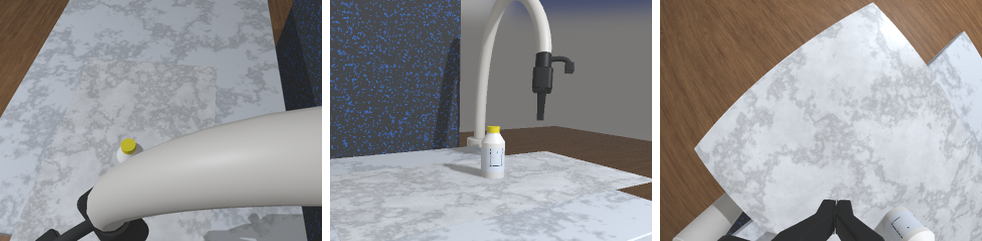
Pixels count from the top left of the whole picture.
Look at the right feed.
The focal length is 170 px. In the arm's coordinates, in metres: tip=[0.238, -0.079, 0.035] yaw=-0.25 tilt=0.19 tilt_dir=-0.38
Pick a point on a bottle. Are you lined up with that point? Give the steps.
Bottle: pixel (905, 226)
Where the gripper would land: (827, 168)
Error right in the picture ≈ 0.106 m
Error up in the picture ≈ -0.083 m
Picture right, in the arm's axes = (cos(yaw), sin(yaw)) = (cos(-0.25), sin(-0.25)) = (0.969, -0.247)
Picture up, in the arm's axes = (-sin(yaw), cos(yaw)) = (0.247, 0.969)
Move = error right × picture right + error up × picture up = 0.106 × (0.969, -0.247) + (-0.083) × (0.247, 0.969) = (0.082, -0.107) m
Target = tip + move = (0.238, -0.079) + (0.082, -0.107) = (0.320, -0.186) m
Length of the move = √(0.082² + (-0.107)²) = 0.135 m
Lined up (within 0.02 m)? 0.135 ≥ 0.02, so no
